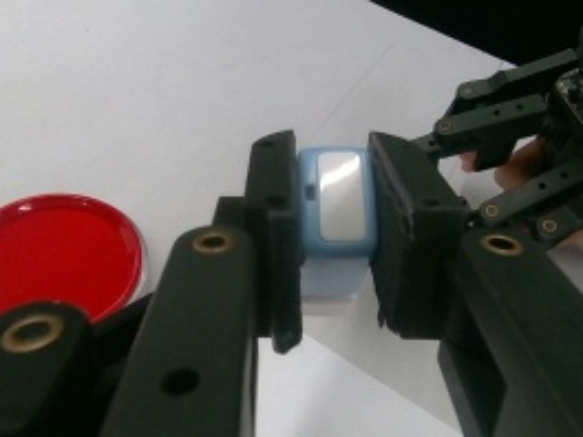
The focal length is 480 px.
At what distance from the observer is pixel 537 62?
215 millimetres

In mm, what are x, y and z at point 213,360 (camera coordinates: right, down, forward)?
(-9, 17, 57)

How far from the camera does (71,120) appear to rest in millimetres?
281

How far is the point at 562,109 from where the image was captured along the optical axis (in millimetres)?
205

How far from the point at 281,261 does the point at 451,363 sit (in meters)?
0.036

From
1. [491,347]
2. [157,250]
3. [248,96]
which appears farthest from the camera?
[248,96]

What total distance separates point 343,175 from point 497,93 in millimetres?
143

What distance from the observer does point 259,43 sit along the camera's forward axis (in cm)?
37.6

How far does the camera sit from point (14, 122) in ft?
0.886

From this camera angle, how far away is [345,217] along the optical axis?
107 millimetres

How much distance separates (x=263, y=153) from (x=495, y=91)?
15.3 centimetres

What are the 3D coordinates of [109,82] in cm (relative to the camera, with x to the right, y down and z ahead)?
(-11.7, -8.7, 30.9)

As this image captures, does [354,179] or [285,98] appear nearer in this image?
[354,179]

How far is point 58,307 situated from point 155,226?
0.608 ft

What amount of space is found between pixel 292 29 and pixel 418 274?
35.2 centimetres

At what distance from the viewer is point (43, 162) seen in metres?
0.257

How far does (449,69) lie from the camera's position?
40.8 cm

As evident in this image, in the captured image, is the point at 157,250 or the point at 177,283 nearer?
the point at 177,283

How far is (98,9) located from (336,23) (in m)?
0.195

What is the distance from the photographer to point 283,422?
0.652 feet

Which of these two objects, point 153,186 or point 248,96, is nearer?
point 153,186

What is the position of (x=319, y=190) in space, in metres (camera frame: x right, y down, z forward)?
(0.006, -0.006, 0.109)

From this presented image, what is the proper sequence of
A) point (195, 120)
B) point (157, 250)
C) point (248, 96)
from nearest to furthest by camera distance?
point (157, 250)
point (195, 120)
point (248, 96)
